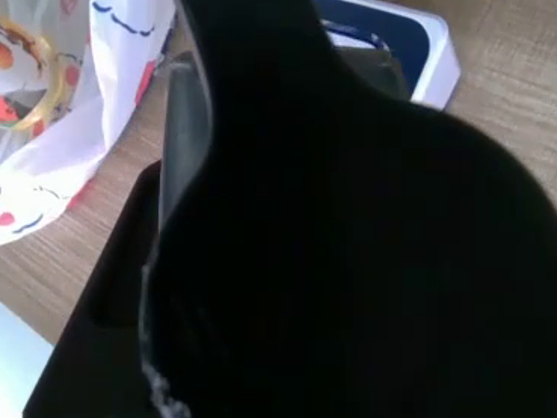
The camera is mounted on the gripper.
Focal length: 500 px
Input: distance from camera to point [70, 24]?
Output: 11.6 inches
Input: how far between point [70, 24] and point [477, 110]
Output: 9.4 inches
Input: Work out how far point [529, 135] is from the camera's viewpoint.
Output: 8.8 inches
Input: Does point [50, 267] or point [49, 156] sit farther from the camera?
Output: point [50, 267]
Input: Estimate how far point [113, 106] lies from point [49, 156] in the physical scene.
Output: 1.7 inches
